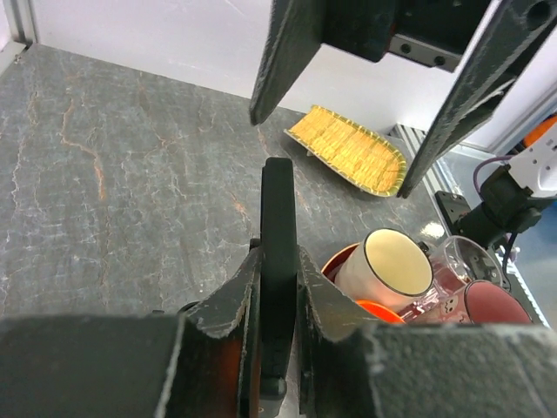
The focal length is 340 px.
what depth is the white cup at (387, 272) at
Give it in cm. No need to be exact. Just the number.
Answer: 39
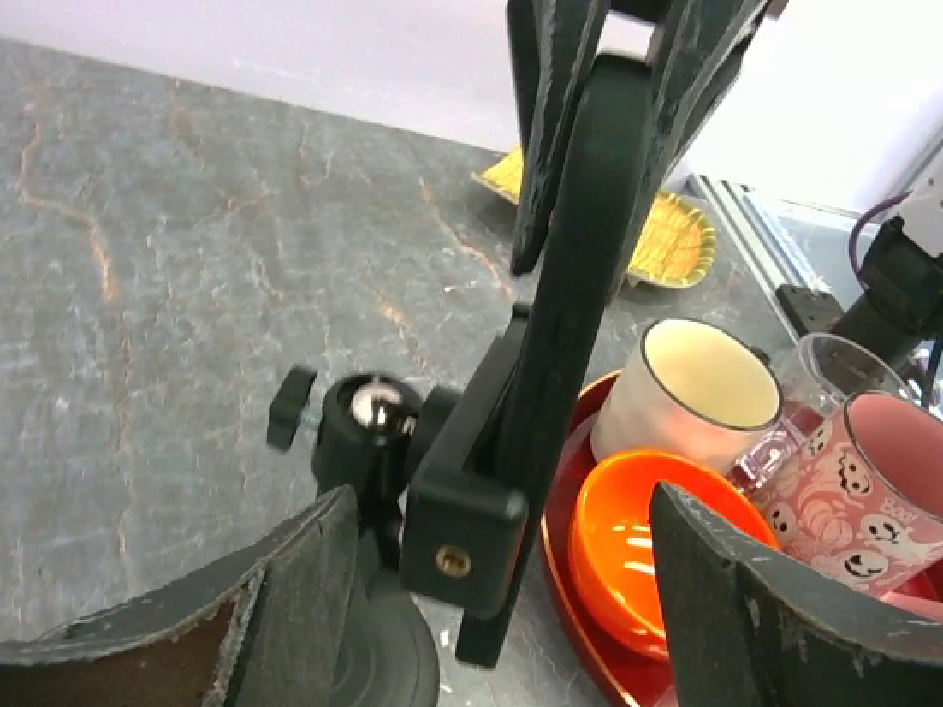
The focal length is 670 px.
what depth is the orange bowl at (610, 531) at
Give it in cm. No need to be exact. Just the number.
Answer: 35
